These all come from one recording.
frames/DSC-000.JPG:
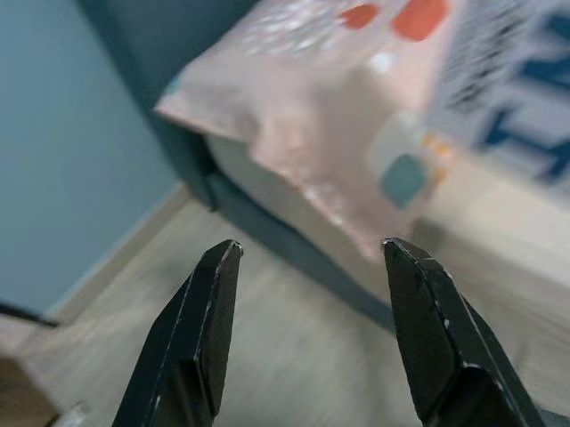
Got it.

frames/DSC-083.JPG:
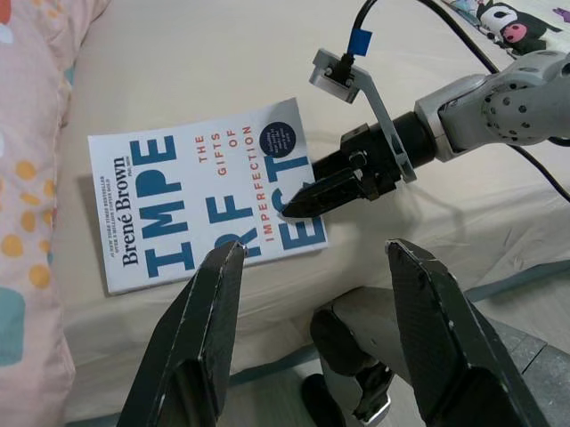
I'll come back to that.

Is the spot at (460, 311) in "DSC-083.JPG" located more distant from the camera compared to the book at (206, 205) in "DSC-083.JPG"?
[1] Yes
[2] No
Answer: [2]
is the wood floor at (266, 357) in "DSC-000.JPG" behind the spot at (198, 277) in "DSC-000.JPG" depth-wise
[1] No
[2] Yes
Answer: [2]
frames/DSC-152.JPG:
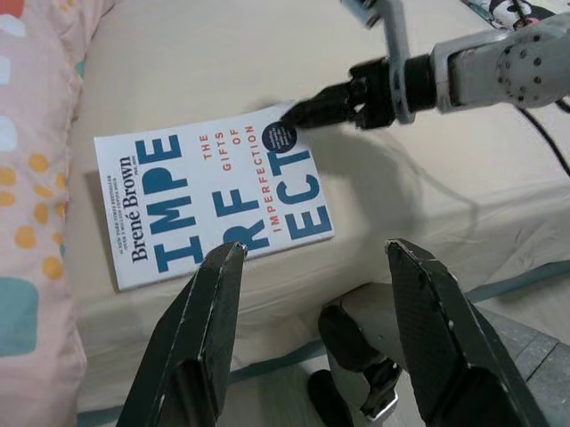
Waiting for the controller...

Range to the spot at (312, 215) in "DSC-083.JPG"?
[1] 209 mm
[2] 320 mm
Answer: [2]
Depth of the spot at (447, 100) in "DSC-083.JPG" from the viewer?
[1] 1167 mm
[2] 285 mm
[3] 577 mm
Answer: [2]
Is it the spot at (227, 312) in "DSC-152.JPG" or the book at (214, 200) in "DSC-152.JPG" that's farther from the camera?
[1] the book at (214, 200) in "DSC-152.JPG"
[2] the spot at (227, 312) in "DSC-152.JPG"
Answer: [1]
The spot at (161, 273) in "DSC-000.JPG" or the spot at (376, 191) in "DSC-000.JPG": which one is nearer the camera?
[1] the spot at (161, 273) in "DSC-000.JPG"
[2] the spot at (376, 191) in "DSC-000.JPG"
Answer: [2]
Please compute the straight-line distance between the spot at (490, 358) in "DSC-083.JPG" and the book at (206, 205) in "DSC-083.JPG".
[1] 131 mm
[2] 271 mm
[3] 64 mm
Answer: [2]
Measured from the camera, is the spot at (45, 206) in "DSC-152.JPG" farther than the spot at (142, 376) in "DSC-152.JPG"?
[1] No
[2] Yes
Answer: [2]
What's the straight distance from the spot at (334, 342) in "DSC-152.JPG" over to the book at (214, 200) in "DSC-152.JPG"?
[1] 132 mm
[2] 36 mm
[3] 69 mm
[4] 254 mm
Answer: [4]
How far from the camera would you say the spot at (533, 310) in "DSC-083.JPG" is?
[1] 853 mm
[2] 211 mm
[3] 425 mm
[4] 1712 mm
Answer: [1]
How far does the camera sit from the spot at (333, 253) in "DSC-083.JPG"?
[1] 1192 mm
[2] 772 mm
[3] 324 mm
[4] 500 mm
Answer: [3]
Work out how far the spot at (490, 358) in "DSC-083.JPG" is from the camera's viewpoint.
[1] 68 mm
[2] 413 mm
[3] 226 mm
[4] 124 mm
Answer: [1]
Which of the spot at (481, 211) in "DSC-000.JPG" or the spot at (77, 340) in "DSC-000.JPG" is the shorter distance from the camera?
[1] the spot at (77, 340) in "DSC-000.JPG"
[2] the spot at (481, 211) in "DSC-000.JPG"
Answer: [2]
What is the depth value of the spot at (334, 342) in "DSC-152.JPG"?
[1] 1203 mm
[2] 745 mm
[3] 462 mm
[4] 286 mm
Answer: [3]
